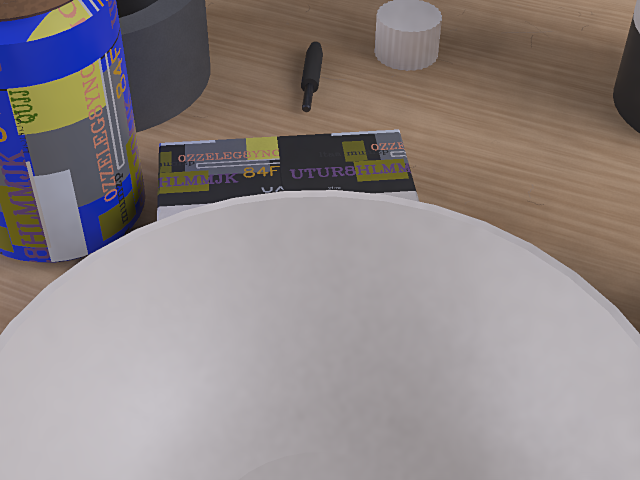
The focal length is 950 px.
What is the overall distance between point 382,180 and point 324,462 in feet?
0.352

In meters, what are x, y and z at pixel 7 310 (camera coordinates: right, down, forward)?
(-0.110, 0.025, 0.333)

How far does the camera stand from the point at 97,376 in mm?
271

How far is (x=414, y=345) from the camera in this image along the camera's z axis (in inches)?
11.57

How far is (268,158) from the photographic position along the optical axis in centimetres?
35.1

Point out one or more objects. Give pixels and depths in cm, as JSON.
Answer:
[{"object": "plug", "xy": [311, 74], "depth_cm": 42.8}]

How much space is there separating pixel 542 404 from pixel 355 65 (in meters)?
0.224

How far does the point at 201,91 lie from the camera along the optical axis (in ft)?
1.410

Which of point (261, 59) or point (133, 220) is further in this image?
point (261, 59)

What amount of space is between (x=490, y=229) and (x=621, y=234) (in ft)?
0.374

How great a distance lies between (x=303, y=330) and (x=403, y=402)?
0.038m

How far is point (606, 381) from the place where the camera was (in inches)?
10.01

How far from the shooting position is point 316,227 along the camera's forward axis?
289 mm

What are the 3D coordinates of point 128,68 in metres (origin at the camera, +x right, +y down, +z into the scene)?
(-0.078, -0.070, 0.387)

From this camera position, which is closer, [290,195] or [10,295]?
[290,195]

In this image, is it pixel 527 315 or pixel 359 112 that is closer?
pixel 527 315

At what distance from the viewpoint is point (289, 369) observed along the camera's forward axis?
0.297m

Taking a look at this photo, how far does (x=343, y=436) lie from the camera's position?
11.43 inches
